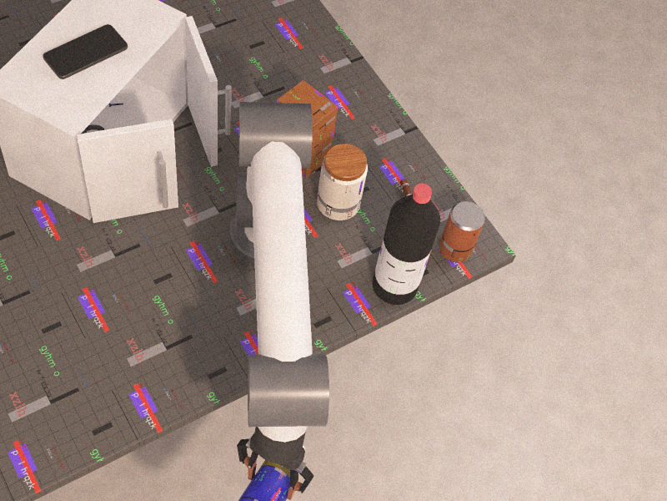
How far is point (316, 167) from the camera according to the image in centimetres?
205.9

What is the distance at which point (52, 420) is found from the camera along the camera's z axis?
1.74m

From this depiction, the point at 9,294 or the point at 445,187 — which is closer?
the point at 9,294

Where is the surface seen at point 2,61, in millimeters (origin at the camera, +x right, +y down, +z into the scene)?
(-694, -397, 2137)

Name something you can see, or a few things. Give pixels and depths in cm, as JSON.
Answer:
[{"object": "bottle", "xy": [406, 246], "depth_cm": 174.8}, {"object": "phone", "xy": [85, 51], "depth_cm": 182.5}]

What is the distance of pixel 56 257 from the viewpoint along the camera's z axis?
6.242 ft

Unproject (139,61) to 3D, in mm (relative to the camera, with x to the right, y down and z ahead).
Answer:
(-350, -341, 1836)

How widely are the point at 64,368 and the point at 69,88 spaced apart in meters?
0.49

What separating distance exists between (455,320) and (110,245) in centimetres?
112.4

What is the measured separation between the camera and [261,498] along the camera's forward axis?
5.151 feet

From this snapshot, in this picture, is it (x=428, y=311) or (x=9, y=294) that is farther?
(x=428, y=311)

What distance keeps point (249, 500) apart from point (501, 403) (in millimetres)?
1197

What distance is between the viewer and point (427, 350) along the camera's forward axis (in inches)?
105.67

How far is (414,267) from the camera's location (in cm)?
180.8

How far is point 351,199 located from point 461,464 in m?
0.90

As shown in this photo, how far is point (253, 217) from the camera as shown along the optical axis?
154.1 centimetres

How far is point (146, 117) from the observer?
208.1 cm
